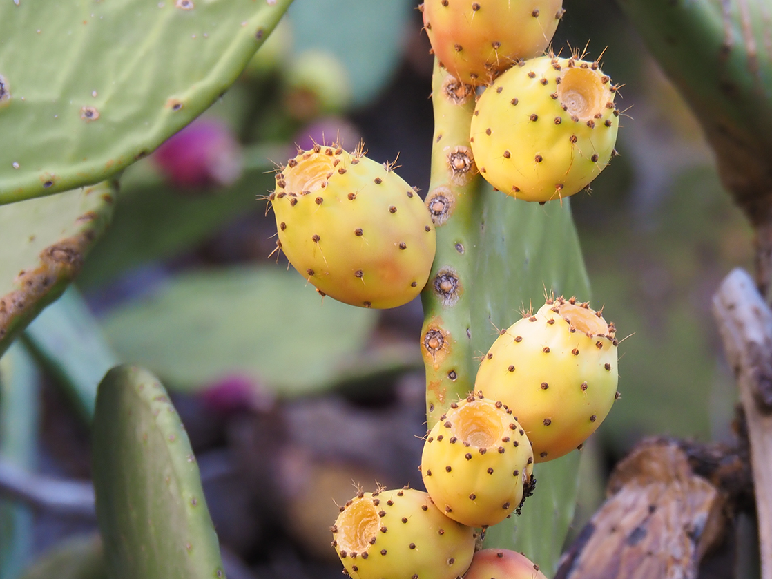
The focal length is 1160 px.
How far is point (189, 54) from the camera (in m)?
0.502
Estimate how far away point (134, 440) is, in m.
0.519
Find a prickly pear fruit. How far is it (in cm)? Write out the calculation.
Position in the image: (354, 226)
Opposite edges: (286, 164), (420, 289)
Size in pixels = √((420 − 286)² + (289 − 164)²) = 183 px
Actual size ≈ 6.5 cm
Distance = focal length × actual size ÷ size in pixels = 1160 × 6.5 ÷ 183 = 41.2 cm
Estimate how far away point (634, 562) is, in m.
0.572
